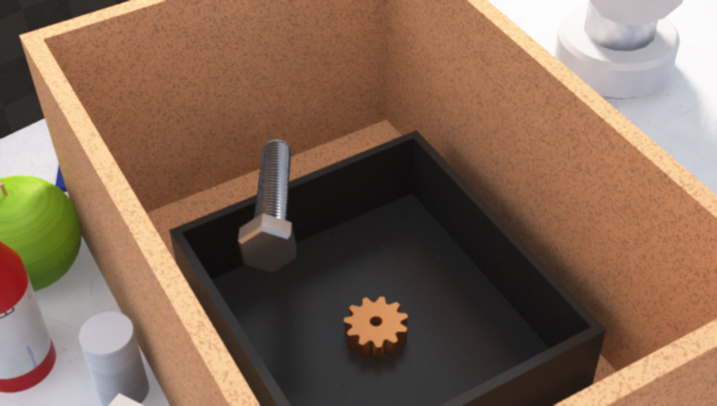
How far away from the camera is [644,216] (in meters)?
0.550

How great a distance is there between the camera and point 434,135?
2.441 feet

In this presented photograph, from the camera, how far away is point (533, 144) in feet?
2.049

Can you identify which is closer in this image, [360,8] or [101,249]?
[101,249]

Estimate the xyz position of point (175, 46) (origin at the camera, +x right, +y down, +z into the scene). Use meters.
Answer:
(-0.118, -0.101, 0.662)

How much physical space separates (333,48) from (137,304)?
0.249 m

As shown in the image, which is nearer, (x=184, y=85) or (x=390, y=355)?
(x=390, y=355)

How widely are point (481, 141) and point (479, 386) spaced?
18.6 cm

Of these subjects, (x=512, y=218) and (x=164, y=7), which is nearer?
(x=164, y=7)

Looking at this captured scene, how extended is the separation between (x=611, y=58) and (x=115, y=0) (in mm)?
567

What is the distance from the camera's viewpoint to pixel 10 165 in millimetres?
784

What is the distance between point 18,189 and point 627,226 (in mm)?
380

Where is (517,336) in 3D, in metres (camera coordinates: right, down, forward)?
(0.101, 0.085, 0.654)

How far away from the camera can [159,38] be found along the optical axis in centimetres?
65.2

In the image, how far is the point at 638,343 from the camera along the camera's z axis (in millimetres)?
602

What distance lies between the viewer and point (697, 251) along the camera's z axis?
521mm

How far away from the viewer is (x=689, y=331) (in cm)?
55.3

